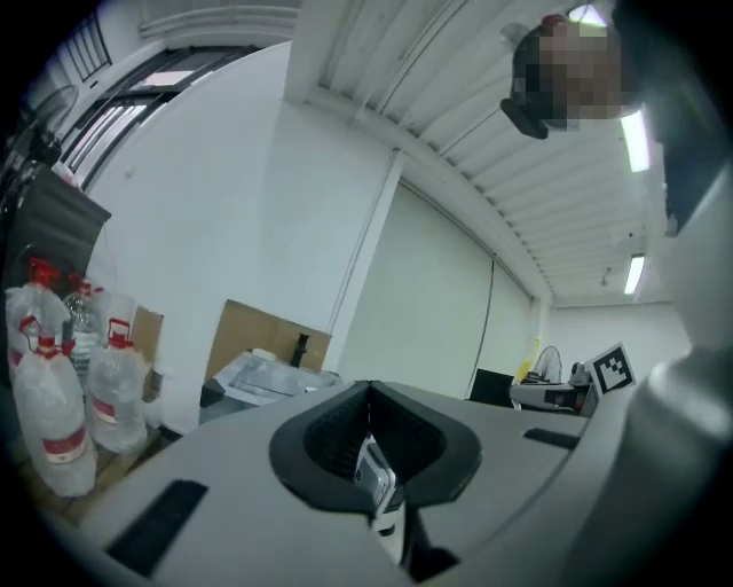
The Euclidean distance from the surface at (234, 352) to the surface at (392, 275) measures 1.3m.
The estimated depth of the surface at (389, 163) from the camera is 1.4m.
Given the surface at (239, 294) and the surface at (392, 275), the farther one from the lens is the surface at (392, 275).
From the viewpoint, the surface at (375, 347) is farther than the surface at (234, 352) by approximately 0.6m.
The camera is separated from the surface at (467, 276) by 1.9m.
